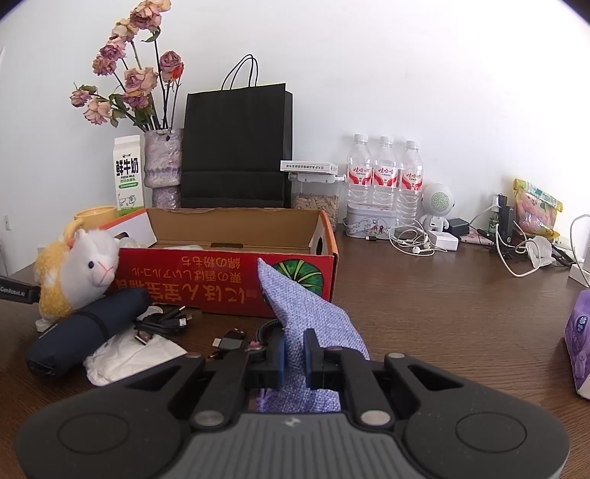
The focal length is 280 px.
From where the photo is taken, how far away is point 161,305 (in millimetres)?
276

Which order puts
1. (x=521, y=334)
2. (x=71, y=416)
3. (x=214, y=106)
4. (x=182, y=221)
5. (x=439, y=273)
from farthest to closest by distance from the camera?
(x=214, y=106)
(x=182, y=221)
(x=439, y=273)
(x=521, y=334)
(x=71, y=416)

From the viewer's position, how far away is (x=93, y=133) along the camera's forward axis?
75.8 centimetres

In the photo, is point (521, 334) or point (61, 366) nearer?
point (61, 366)

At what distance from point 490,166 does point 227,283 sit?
734 millimetres

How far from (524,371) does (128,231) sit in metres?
0.568

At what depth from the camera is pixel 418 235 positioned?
22.99 inches

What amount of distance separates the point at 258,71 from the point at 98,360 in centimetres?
72.0

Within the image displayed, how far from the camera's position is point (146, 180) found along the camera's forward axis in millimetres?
638

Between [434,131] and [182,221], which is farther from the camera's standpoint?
[434,131]

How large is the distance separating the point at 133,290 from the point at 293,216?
11.67 inches

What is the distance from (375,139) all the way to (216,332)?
586 millimetres

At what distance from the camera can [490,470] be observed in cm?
2.8

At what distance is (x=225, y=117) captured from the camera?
1.954 feet

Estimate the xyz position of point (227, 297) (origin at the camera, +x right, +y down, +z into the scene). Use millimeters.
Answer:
(-67, 57, 271)

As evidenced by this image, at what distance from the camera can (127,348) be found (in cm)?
19.5

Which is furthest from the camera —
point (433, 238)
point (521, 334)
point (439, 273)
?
point (433, 238)

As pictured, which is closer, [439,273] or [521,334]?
[521,334]

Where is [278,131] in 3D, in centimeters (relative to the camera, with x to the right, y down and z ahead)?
(-3.4, -23.2, 57.3)

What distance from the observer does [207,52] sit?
0.647 meters

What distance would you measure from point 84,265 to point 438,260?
527mm

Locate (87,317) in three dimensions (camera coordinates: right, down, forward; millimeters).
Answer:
(-175, 60, 185)

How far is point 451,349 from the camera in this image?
228mm
